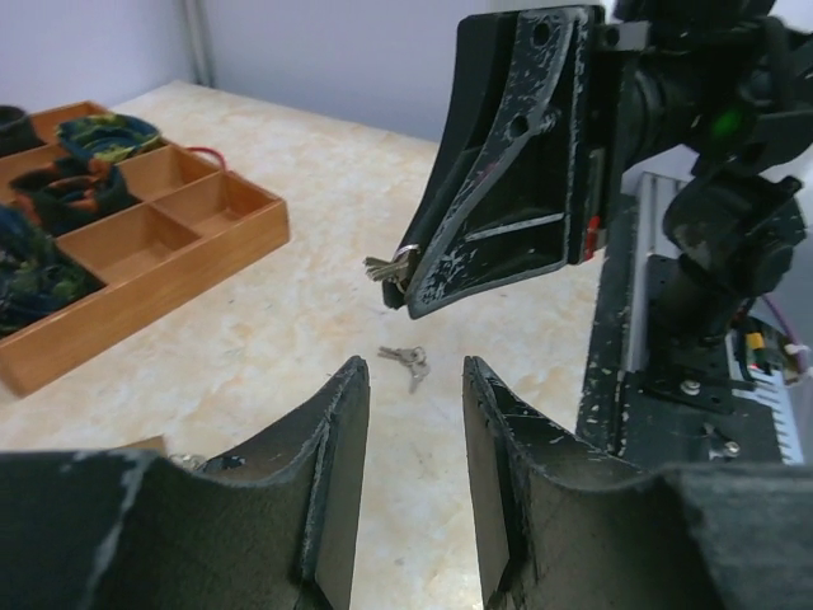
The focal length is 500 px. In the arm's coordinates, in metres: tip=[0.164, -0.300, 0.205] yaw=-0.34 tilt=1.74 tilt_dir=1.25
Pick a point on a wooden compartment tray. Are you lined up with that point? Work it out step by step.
Wooden compartment tray: at (244, 221)
Where the gripper would land if lowered straight down: (398, 603)
Error right in the picture ~ -0.151 m
Error up in the picture ~ 0.282 m
Picture right, in the arm's axes = (cos(yaw), sin(yaw)) = (cos(-0.34), sin(-0.34)) = (0.943, -0.333)
Picture up, in the arm's axes = (-sin(yaw), cos(yaw)) = (0.333, 0.943)
Move = error right * picture right + error up * picture up = -0.151 * (0.943, -0.333) + 0.282 * (0.333, 0.943) = (-0.048, 0.316) m
Target = tip + move = (0.164, -0.300) + (-0.048, 0.316) = (0.116, 0.016) m
Length of the move = sqrt((-0.048)**2 + 0.316**2) = 0.320 m
Lined up (within 0.02 m)? 0.320 >= 0.02, so no
